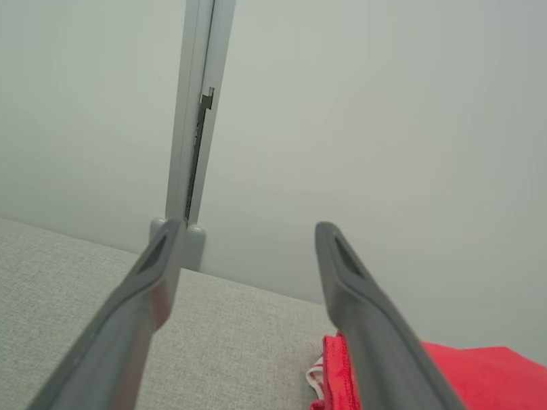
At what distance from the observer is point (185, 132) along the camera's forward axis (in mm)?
568

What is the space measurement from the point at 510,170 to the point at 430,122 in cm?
16.1

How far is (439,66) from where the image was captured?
0.497 meters

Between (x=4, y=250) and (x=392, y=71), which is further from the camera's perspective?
(x=392, y=71)

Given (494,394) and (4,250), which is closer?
(494,394)

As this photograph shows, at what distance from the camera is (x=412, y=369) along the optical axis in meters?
0.064

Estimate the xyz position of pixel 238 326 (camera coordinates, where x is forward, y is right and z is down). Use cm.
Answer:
(30.8, -3.3, 11.4)

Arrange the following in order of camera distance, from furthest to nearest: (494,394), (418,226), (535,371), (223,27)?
(418,226) → (223,27) → (535,371) → (494,394)

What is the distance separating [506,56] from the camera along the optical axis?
483 mm

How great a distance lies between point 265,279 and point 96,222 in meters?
0.367

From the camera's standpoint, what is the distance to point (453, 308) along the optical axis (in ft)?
2.231

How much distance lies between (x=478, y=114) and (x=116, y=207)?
25.62 inches

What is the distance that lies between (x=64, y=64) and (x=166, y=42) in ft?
0.599

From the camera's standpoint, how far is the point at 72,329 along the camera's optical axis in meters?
0.250

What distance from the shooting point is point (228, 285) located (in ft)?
1.212

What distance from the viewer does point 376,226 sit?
2.034 feet

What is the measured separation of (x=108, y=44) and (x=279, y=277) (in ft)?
1.700

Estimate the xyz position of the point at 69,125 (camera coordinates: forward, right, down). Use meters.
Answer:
(0.573, -0.365, -0.143)

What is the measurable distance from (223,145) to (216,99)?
7.6 cm

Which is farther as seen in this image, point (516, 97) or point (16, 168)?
point (16, 168)

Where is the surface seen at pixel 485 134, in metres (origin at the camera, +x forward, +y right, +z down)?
(0.534, 0.330, -0.111)

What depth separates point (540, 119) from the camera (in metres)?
0.516

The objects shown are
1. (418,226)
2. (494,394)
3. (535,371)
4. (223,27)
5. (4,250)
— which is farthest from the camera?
(418,226)
